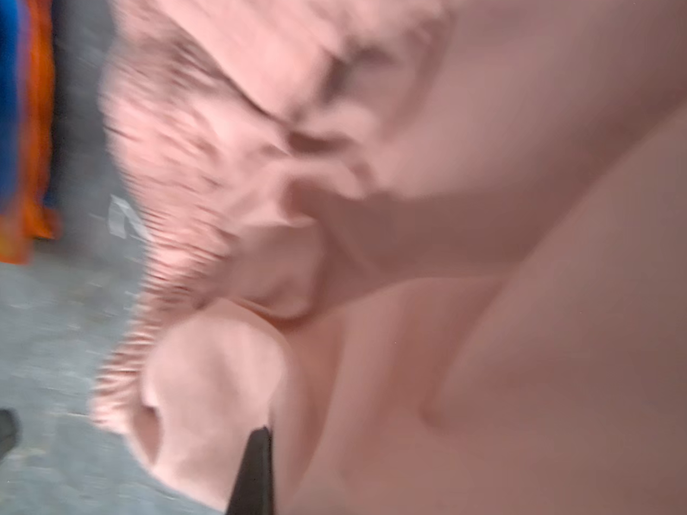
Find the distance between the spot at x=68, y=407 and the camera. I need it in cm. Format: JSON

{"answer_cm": 24.4}

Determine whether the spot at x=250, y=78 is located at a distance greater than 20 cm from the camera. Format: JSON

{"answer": false}

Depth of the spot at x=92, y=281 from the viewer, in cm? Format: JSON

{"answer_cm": 22.8}

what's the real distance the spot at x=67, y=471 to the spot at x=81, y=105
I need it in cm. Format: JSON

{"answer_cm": 25.5}

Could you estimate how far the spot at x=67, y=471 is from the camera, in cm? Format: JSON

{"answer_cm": 25.0}

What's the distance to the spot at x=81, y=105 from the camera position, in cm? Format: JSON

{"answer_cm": 22.1}

